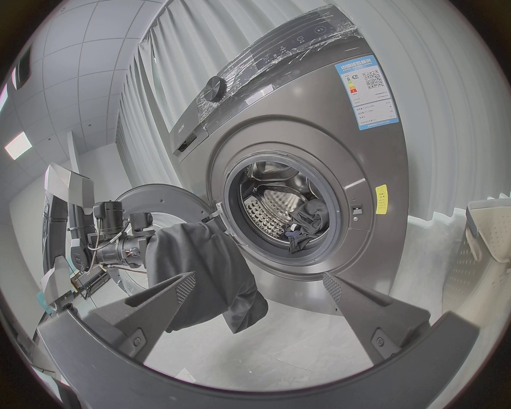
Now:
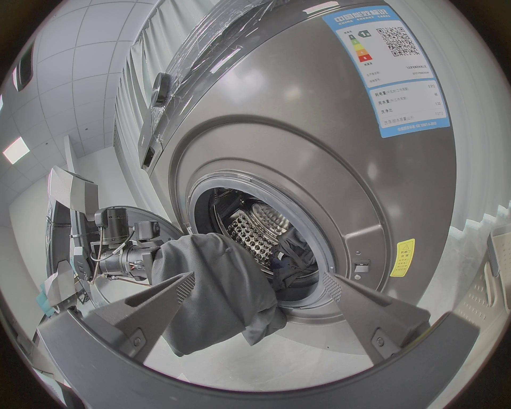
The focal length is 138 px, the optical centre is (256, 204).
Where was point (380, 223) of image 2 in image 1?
[364, 177]
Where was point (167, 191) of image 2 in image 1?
[202, 171]
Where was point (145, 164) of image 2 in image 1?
[180, 149]
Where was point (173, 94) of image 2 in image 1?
[232, 94]
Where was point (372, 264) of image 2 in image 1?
[364, 207]
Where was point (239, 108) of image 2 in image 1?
[282, 111]
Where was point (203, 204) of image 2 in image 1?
[235, 182]
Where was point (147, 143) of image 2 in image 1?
[190, 130]
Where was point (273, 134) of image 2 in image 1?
[302, 127]
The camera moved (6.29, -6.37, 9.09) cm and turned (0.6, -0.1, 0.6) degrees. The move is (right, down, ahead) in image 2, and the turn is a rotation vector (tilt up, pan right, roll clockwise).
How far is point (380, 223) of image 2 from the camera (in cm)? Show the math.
Same point in image 1: (364, 177)
Lens distortion: too large to triangulate
Estimated depth ≈ 10.1 cm
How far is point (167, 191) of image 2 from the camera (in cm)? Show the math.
Same point in image 1: (202, 171)
Lens distortion: too large to triangulate
Estimated depth ≈ 32.7 cm
